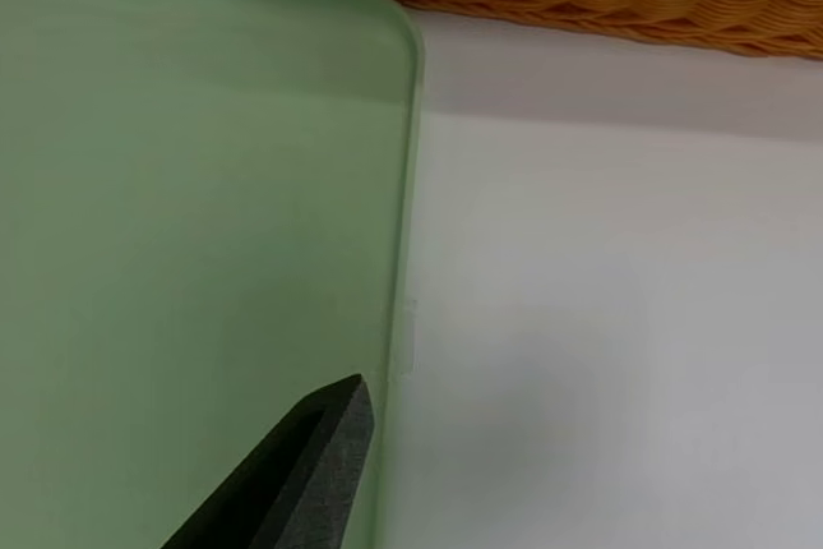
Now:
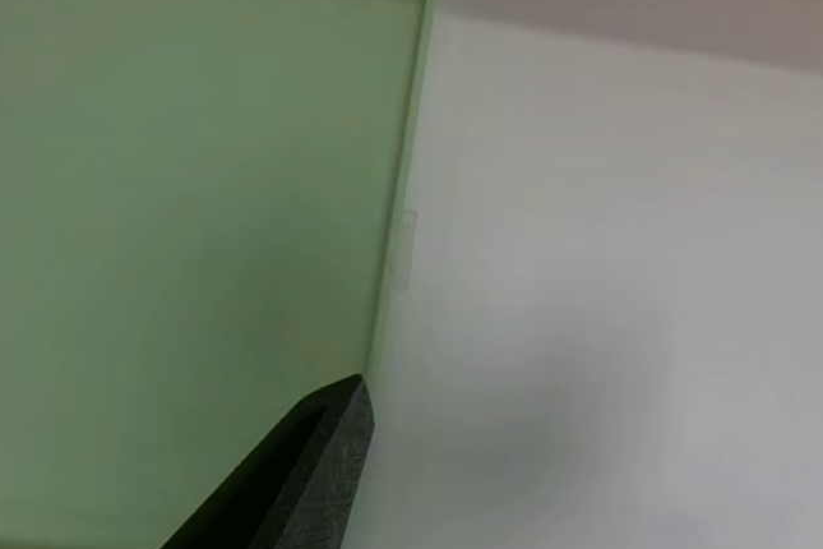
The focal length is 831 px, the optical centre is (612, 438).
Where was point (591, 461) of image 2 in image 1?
[594, 517]
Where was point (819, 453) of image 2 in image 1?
[806, 494]
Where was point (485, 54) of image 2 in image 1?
[470, 144]
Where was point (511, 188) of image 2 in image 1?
[503, 268]
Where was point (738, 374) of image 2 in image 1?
[725, 426]
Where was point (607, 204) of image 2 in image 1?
[593, 276]
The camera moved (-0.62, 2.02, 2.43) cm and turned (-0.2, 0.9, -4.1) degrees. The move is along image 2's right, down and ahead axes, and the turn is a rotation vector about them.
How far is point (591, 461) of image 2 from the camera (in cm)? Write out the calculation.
Match in image 1: (594, 517)
Lens distortion: small
Without the rotation = (594, 517) rotated by (0.2, -0.9, 4.1) degrees = (575, 512)
Shift in y = 512 - 461 = 51 px
Pixels from centre = 512 - 438 = 74 px
Depth = (focal length × move down - pixels from centre × move ahead) / shift = (831 × 2.02 - 74 × 2.43) / 51 = (1678.62 - 179.82) / 51 = 1498.8 / 51 = 29.4 cm
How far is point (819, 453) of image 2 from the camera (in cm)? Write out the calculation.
Match in image 1: (806, 494)
Lens distortion: small
Without the rotation = (806, 494) rotated by (0.2, -0.9, 4.1) degrees = (788, 504)
Shift in y = 504 - 453 = 51 px
Pixels from centre = 504 - 438 = 66 px
Depth = (focal length × move down - pixels from centre × move ahead) / shift = (831 × 2.02 - 66 × 2.43) / 51 = (1678.62 - 160.38) / 51 = 1518.24 / 51 = 29.8 cm
